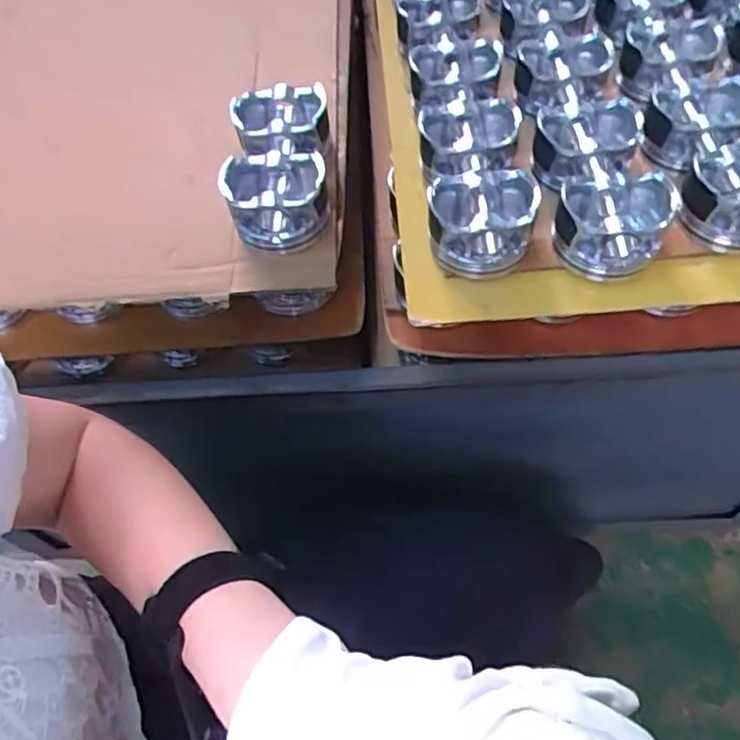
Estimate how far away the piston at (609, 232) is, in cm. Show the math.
Endpoints: (554, 216), (676, 215)
Physical span ≈ 9.6 cm
Span in the image = √((676 − 554)² + (216 − 215)²) = 122 px
Focal length ≈ 640 px
Distance = focal length × physical span ÷ span in the image = 640 × 9.6 ÷ 122 = 50.4 cm
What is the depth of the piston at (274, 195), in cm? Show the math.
Endpoints: (219, 191), (328, 191)
Physical span ≈ 9.1 cm
Span in the image = 328 − 219 = 109 px
Distance = focal length × physical span ÷ span in the image = 640 × 9.1 ÷ 109 = 53.4 cm
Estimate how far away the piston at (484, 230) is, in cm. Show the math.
Endpoints: (426, 202), (540, 202)
Physical span ≈ 9.1 cm
Span in the image = 540 − 426 = 114 px
Distance = focal length × physical span ÷ span in the image = 640 × 9.1 ÷ 114 = 51.1 cm
